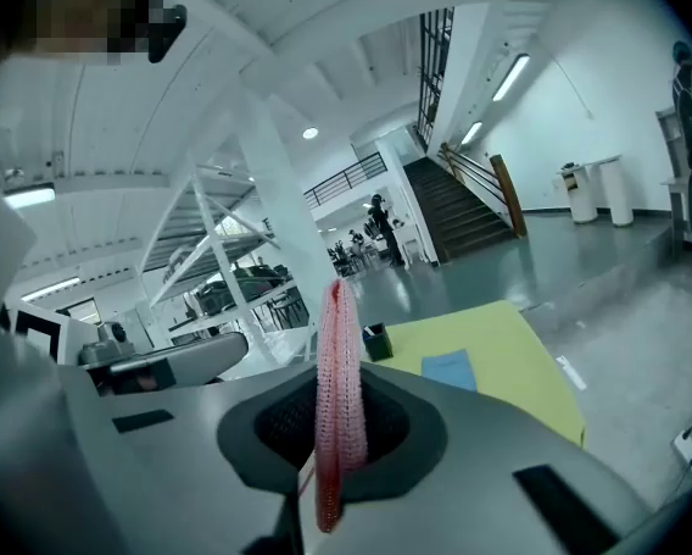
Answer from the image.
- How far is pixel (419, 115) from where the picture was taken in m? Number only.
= 3.90
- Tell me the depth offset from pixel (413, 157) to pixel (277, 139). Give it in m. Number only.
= -3.68
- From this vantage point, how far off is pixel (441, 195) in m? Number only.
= 3.45
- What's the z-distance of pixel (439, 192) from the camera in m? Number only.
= 3.54
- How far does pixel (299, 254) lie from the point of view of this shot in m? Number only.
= 1.20
